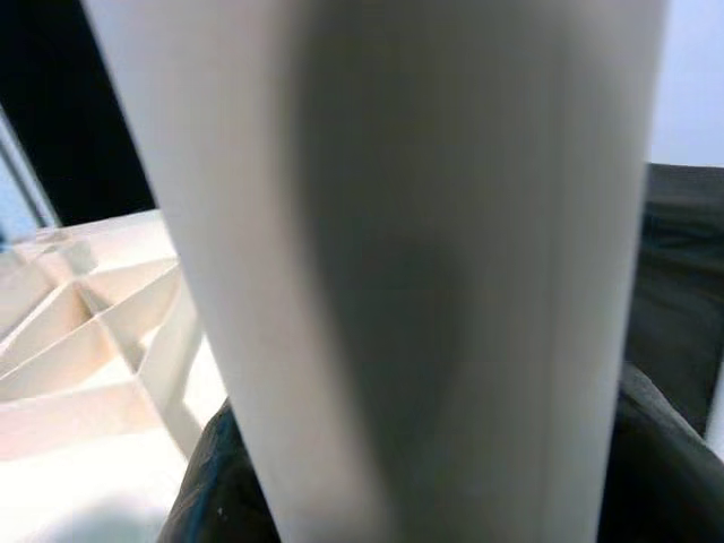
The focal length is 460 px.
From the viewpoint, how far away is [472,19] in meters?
0.042

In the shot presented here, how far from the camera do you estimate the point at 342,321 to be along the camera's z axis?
52 millimetres

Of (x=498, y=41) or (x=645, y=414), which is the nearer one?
(x=498, y=41)

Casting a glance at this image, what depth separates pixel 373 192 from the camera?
0.047 m

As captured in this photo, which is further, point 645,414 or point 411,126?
point 645,414

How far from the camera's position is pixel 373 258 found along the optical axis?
49mm

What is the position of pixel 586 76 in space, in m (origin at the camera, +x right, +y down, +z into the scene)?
(0.024, -0.021, 0.049)

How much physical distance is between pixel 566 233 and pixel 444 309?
0.017m

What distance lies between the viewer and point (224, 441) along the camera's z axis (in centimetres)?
6.5

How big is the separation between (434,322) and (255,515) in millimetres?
37

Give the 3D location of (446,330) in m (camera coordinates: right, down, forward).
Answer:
(0.009, 0.007, 0.052)

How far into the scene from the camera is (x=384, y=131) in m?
0.045

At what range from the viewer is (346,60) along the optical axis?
4.3cm

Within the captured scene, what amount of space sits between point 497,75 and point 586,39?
12 millimetres

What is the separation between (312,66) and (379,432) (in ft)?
0.141

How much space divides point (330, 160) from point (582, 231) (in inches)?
1.23

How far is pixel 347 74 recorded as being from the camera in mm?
43

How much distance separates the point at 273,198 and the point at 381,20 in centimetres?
2.0

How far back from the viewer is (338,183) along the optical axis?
0.153 ft

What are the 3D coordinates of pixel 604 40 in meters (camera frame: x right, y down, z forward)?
(0.026, -0.025, 0.050)
